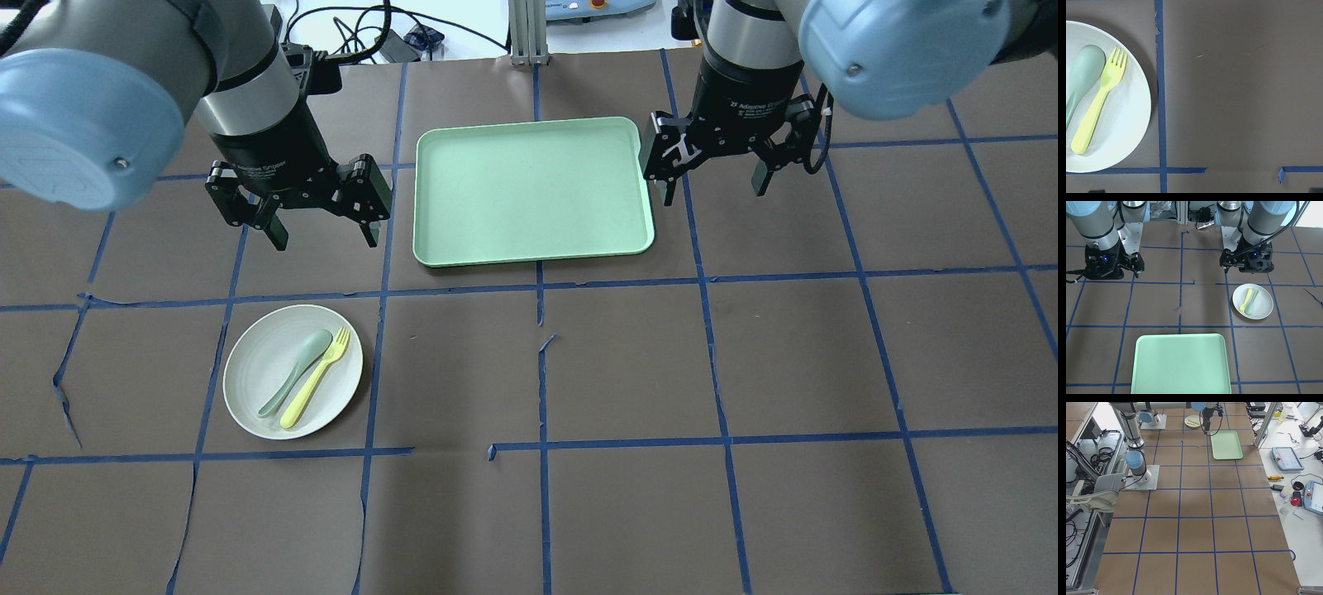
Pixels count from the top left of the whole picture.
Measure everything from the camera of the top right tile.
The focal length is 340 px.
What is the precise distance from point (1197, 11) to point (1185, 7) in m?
0.015

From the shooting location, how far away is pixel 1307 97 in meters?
0.446

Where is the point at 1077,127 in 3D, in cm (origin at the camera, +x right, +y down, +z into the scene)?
(-15.8, 4.2, 44.7)

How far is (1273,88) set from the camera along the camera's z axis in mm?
441

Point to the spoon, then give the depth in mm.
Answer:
(1075,90), 415 mm

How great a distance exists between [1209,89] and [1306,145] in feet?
0.516

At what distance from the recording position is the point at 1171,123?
45.3 centimetres

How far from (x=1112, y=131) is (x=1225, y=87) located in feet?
0.533

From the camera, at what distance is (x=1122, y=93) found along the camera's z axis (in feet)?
1.428

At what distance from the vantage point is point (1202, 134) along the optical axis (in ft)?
1.505

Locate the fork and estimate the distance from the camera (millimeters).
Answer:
(1099,103), 427 millimeters

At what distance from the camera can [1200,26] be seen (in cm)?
41.5

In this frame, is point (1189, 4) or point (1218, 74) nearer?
point (1189, 4)

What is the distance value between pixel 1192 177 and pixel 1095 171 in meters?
0.140

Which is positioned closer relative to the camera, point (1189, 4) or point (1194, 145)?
point (1189, 4)

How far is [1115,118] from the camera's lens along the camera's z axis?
1.461ft

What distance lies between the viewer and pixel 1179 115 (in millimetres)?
450

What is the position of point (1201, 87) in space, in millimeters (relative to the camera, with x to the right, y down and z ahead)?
(9, -12, 438)

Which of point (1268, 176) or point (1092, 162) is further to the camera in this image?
point (1268, 176)
